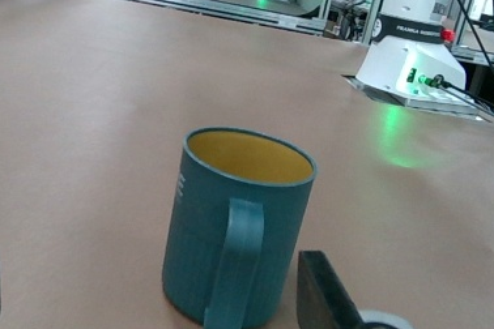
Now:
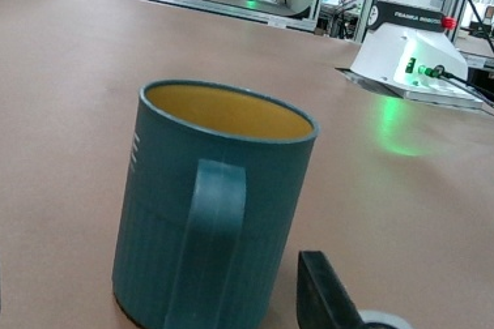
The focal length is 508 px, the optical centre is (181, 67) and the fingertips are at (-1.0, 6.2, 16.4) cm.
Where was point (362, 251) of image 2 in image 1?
[356, 252]
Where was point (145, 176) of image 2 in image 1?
[189, 208]
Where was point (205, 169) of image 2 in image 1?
[235, 206]
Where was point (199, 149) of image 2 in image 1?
[229, 190]
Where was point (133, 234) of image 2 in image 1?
[180, 249]
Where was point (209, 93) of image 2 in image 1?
[234, 137]
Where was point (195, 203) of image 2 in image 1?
[229, 233]
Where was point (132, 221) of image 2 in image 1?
[179, 240]
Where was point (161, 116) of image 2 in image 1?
[201, 166]
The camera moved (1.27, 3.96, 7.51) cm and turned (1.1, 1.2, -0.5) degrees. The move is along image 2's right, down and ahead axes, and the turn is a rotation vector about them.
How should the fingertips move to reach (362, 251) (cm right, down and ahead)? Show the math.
Match in image 1: (356, 252)
Lens distortion: small
Without the rotation = (356, 252) rotated by (-1.1, -1.2, 0.5) degrees = (344, 263)
Shift in x = 344 − 362 = -18 px
Pixels from centre = 344 − 181 = 163 px
Depth = (focal length × move right − pixels from centre × move ahead) ÷ shift = (508 × 1.27 − 163 × 7.51) ÷ (-18) = (645.16 − 1224.13) ÷ (-18) = -578.97 ÷ (-18) = 32.2 cm
Right of the camera = (x − centre x) × depth ÷ focal length = (362 − 181) × 32.2 ÷ 508 = 11.5 cm
Down from the camera = (y − centre y) × depth ÷ focal length = (251 − 67) × 32.2 ÷ 508 = 11.7 cm
Offset = (right, down, depth) − fingertips = (11.5, 11.7, 32.2) − (-1.0, 6.2, 16.4) = (12.5, 5.5, 15.8) cm
Is that point where the fingertips would close? no
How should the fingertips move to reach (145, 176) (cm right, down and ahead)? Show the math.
Match in image 1: (189, 208)
Lens distortion: small
Without the rotation = (189, 208) rotated by (-1.1, -1.2, 0.5) degrees = (177, 219)
Shift in y = 219 − 176 = 43 px
Pixels from centre = 219 − 67 = 152 px
Depth = (focal length × move down − pixels from centre × move ahead) ÷ shift = (508 × 3.96 − 152 × 7.51) ÷ 43 = (2011.68 − 1141.52) ÷ 43 = 870.16 ÷ 43 = 20.2 cm
Right of the camera = (x − centre x) × depth ÷ focal length = (145 − 181) × 20.2 ÷ 508 = -1.4 cm
Down from the camera = (y − centre y) × depth ÷ focal length = (176 − 67) × 20.2 ÷ 508 = 4.3 cm
Offset = (right, down, depth) − fingertips = (-1.4, 4.3, 20.2) − (-1.0, 6.2, 16.4) = (-0.4, -1.9, 3.8) cm
Is that point where the fingertips would close? no
